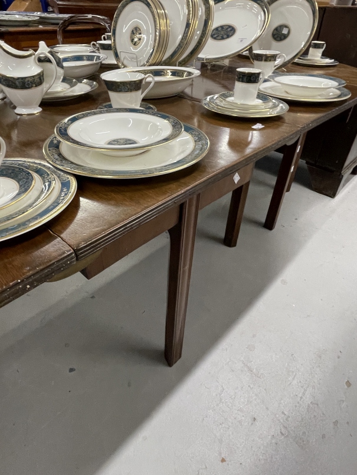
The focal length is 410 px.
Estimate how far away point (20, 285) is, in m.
0.459
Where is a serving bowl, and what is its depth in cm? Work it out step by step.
Pixel: (118, 131)
Edges: (55, 132), (182, 129)
Apparent size = sqrt((182 - 55)^2 + (132 - 129)^2) = 127 px
Actual size: about 20.9 cm
Depth = focal length * actual size / apparent size = 410 * 20.9 / 127 = 67.5 cm
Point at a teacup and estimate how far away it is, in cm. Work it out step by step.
Pixel: (127, 87)
Edges: (105, 85), (150, 89)
Apparent size = sqrt((150 - 105)^2 + (89 - 85)^2) = 45 px
Actual size: about 8.5 cm
Depth = focal length * actual size / apparent size = 410 * 8.5 / 45 = 77.4 cm
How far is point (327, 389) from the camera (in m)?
0.993
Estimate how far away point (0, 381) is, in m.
0.964
